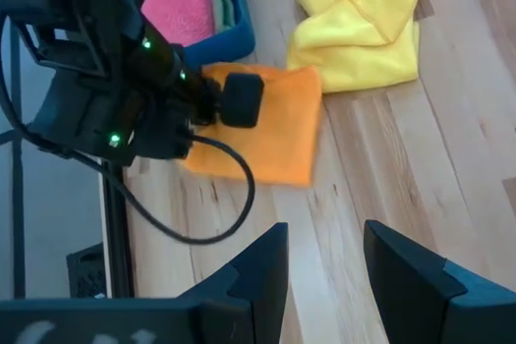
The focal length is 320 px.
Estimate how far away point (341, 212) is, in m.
0.390
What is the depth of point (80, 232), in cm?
149.3
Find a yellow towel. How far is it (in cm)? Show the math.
Position in the image: (356, 38)
Endpoints: (289, 46), (418, 46)
Span in the image = 418 - 289 = 129 px
Real span ≈ 16.1 cm
Distance = focal length * real span / span in the image = 320 * 16.1 / 129 = 39.9 cm
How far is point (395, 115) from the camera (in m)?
0.395
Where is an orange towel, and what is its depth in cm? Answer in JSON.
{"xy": [275, 145], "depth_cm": 40.8}
